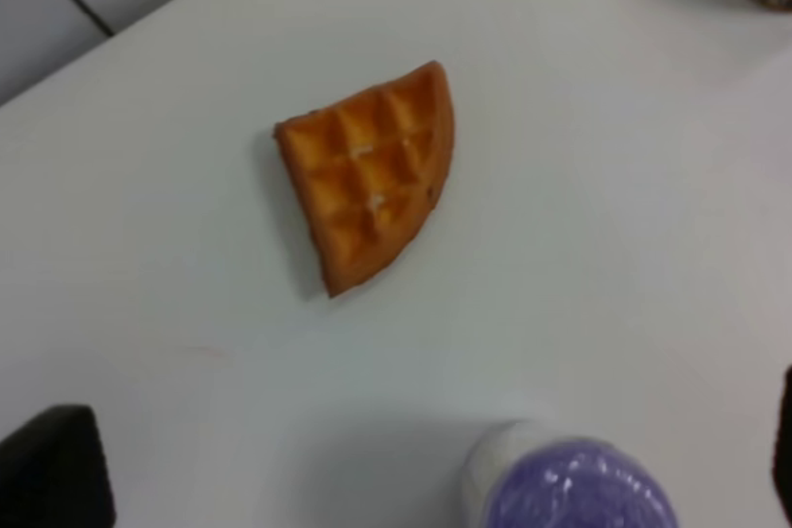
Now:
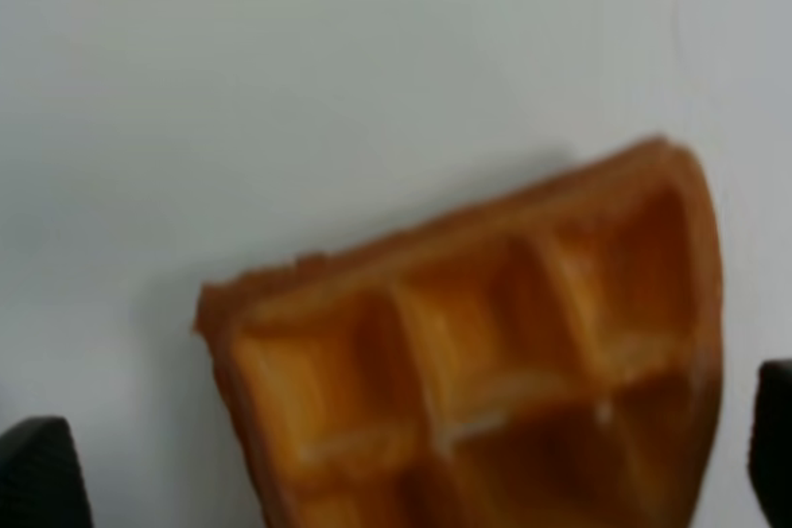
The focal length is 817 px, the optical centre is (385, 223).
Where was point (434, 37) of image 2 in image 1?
[339, 73]
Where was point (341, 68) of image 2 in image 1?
[302, 88]
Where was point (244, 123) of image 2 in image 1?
[264, 114]
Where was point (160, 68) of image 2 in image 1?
[229, 95]
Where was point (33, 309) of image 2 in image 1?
[185, 194]
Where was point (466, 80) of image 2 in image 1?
[353, 89]
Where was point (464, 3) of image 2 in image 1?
[350, 58]
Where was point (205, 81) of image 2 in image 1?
[247, 99]
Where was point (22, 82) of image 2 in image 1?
[174, 106]
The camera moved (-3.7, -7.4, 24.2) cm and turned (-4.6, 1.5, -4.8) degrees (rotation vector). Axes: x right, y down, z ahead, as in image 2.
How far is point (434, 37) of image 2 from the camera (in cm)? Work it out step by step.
Match in image 1: (339, 73)
Lens distortion: small
Corrected for the turn = (339, 73) rotated by (4.6, -1.5, 4.8) degrees = (332, -1)
Parallax in x = 332 - 434 = -102 px
Pixels from centre = 332 - 385 = -53 px
Depth = (focal length · move right - pixels from centre · move ahead) / parallax = (817 · (-3.7) - (-53) · 24.2) / (-102) = (-3022.9 - (-1282.6)) / (-102) = -1740.3 / (-102) = 17.1 cm
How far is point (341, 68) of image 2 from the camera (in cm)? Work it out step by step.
Match in image 1: (302, 88)
Lens distortion: small
Corrected for the turn = (302, 88) rotated by (4.6, -1.5, 4.8) degrees = (293, 12)
Parallax in y = 12 - 68 = -56 px
Pixels from centre = 12 - 223 = -211 px
Depth = (focal length · move down - pixels from centre · move ahead) / parallax = (817 · (-7.4) - (-211) · 24.2) / (-56) = (-6045.8 - (-5106.2)) / (-56) = -939.6 / (-56) = 16.8 cm
